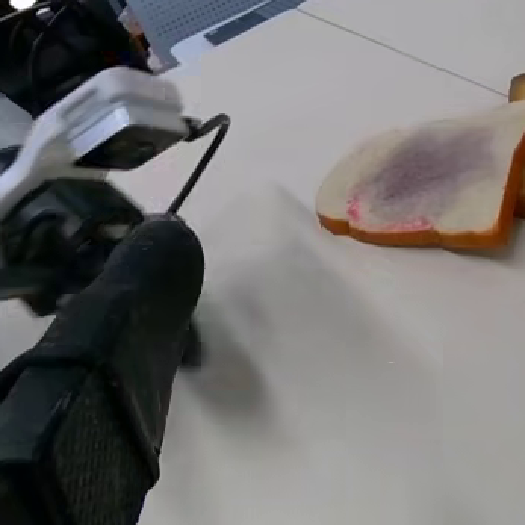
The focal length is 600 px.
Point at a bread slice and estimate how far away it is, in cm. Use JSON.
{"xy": [431, 183], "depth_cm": 35.5}
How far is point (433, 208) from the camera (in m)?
0.338
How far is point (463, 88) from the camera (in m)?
0.450
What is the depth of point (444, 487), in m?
0.226
